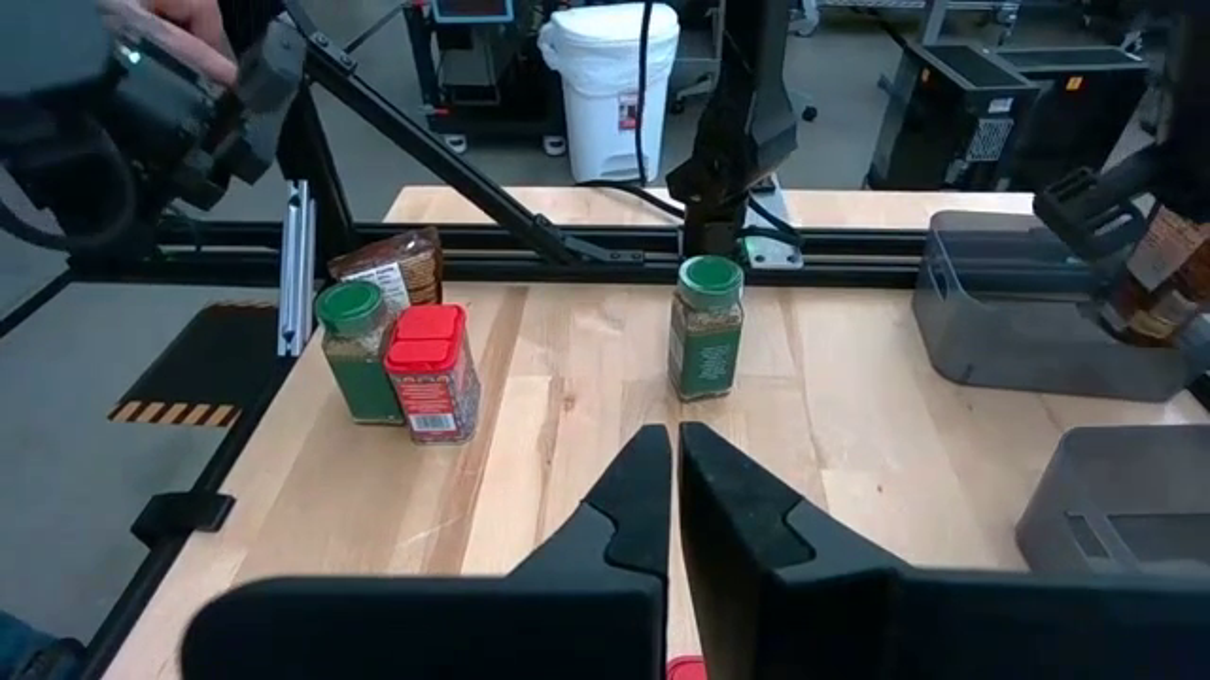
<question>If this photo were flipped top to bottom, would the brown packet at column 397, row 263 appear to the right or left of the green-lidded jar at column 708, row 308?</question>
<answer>left</answer>
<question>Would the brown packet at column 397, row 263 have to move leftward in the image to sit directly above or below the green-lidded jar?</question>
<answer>no</answer>
